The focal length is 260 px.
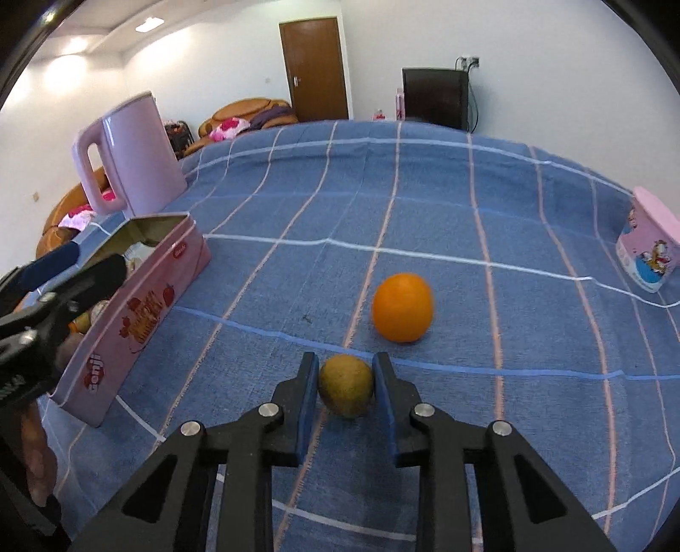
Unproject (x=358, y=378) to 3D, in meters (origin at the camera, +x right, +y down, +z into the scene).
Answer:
(0.007, 0.037, 0.107)

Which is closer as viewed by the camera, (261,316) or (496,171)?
(261,316)

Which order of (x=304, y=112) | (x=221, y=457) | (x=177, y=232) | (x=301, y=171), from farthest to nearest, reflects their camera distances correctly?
(x=304, y=112) → (x=301, y=171) → (x=177, y=232) → (x=221, y=457)

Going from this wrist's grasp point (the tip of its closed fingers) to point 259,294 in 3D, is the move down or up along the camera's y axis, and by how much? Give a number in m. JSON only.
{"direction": "up", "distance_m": 0.035}

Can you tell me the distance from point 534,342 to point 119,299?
0.279 meters

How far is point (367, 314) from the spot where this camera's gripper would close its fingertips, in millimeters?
43

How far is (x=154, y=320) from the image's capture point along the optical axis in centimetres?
16.8

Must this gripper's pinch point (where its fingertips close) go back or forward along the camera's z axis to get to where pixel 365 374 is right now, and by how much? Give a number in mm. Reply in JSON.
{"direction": "back", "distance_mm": 20}

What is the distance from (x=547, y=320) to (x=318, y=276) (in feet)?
0.551

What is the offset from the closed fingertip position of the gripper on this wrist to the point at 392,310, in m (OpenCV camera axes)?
(0.024, -0.027, 0.003)

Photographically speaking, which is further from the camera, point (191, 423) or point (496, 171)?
point (496, 171)

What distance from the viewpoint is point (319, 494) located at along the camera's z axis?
9.3 centimetres

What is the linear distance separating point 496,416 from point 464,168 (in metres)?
0.260

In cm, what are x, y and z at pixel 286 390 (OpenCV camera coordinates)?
(-2.1, 3.7, 9.2)

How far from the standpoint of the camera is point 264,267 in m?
0.203

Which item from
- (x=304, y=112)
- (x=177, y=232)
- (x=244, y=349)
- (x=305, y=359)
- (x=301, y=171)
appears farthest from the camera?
(x=304, y=112)

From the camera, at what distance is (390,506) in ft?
0.281

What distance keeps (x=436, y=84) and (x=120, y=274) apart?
5.844ft

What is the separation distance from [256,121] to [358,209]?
3.422 meters

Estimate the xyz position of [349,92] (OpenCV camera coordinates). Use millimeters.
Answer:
(99, -3191, 3264)

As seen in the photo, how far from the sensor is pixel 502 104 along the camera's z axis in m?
0.888

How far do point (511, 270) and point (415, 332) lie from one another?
4.29 inches

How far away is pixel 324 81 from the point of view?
3.053 m

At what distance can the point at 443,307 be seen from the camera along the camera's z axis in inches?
6.22

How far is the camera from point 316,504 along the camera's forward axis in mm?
89

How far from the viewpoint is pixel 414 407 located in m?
0.077

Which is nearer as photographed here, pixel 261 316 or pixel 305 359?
pixel 305 359
